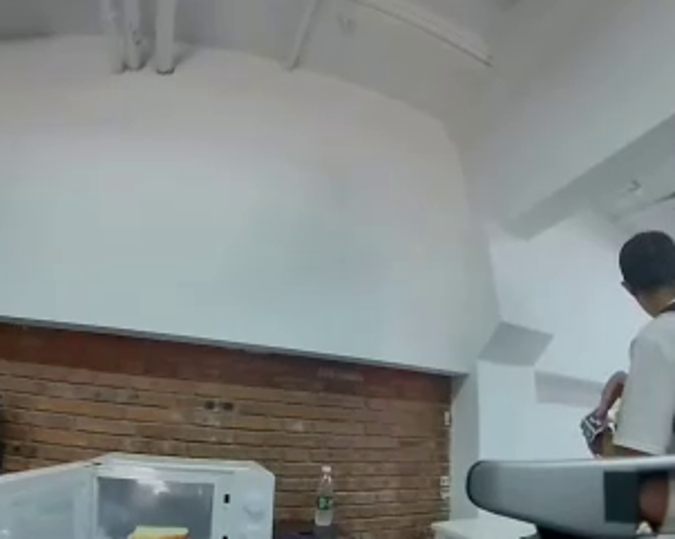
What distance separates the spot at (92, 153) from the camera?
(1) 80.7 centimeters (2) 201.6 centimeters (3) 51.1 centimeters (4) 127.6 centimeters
4
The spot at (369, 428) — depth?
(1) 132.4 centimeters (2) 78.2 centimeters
1
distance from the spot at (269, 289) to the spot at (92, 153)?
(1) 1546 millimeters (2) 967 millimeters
2
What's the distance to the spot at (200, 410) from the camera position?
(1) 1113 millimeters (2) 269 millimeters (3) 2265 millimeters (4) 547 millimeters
1
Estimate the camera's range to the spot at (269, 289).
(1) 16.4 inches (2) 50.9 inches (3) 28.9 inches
2
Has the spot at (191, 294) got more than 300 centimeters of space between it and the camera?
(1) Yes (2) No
2
